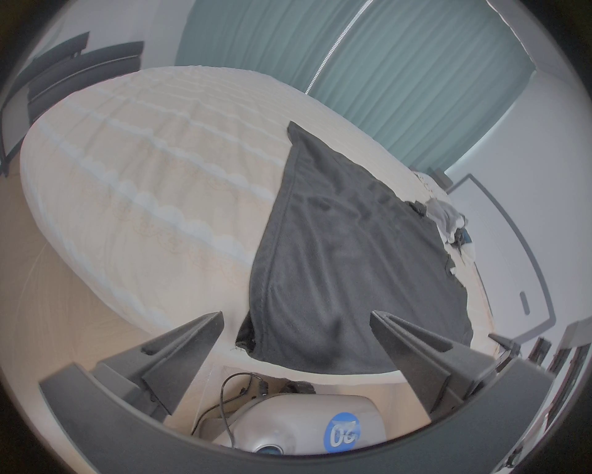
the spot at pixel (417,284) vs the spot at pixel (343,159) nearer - the spot at pixel (417,284)
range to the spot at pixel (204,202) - 5 inches
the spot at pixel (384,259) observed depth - 8 inches
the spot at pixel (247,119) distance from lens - 10 inches
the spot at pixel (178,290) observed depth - 4 inches
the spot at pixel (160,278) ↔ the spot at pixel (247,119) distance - 12 inches
